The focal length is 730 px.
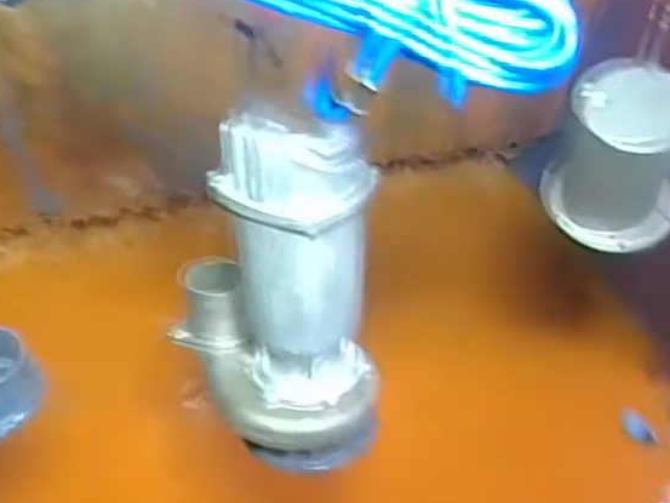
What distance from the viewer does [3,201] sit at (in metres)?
1.585

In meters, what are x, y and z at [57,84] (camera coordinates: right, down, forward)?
(-0.494, -0.290, 1.393)

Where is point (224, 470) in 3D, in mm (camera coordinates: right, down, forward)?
(-186, 374, 1210)

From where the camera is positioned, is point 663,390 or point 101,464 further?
point 663,390

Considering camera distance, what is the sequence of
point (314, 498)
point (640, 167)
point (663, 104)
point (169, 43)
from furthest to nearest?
point (169, 43), point (314, 498), point (640, 167), point (663, 104)

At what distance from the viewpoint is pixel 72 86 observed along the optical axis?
1.406 meters

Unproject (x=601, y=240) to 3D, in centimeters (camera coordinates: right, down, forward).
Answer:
(29.7, -1.0, 80.4)

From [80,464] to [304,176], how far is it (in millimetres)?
790

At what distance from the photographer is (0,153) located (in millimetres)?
1479

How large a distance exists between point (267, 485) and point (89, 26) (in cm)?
82.8

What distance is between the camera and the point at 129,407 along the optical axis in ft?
4.039

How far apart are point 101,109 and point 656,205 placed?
1059 millimetres

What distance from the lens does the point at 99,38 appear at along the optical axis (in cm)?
133.5

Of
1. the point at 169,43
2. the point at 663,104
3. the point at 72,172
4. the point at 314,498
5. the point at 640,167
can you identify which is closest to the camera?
the point at 663,104

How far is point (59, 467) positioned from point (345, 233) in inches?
30.26

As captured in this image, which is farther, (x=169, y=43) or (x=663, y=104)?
(x=169, y=43)

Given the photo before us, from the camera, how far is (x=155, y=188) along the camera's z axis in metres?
1.654

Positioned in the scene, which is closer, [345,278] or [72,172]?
[345,278]

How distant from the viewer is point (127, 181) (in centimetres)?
162.2

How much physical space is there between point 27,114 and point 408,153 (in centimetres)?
83.6

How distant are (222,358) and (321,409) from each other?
0.134 metres

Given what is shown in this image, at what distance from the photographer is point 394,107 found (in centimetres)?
173.0

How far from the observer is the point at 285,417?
2.541 ft
